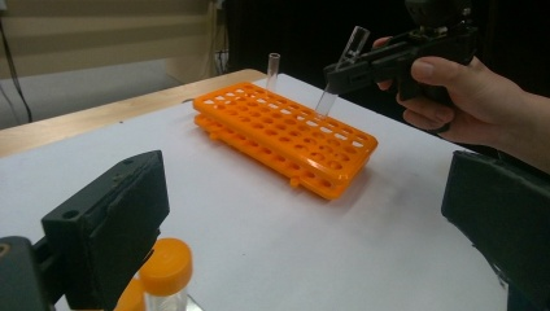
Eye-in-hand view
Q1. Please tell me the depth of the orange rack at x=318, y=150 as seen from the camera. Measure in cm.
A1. 34.0 centimetres

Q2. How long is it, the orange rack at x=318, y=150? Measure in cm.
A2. 24.3 centimetres

